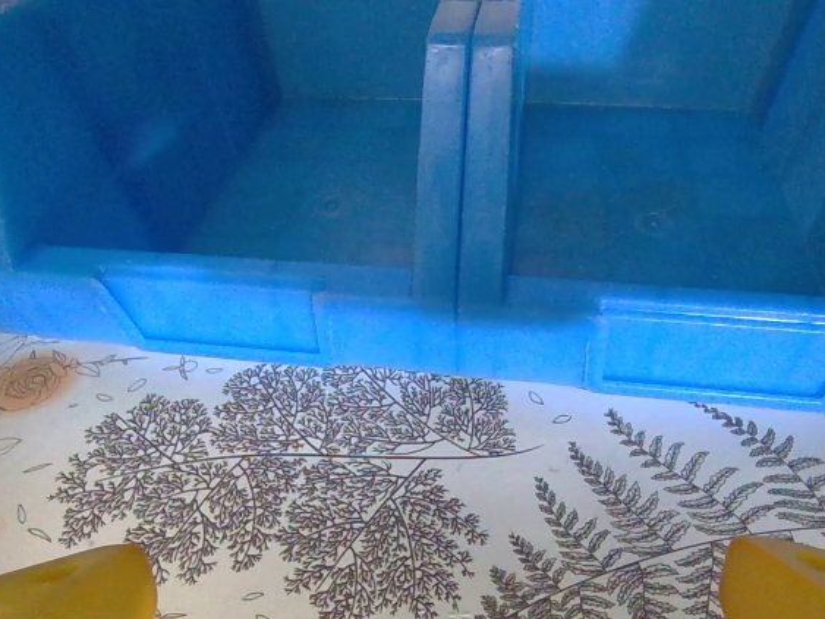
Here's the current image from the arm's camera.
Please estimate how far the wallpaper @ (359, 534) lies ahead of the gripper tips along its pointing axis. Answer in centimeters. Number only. 6.6
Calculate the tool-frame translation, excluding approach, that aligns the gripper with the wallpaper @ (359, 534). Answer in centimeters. 2.2 to the left and 5.3 down
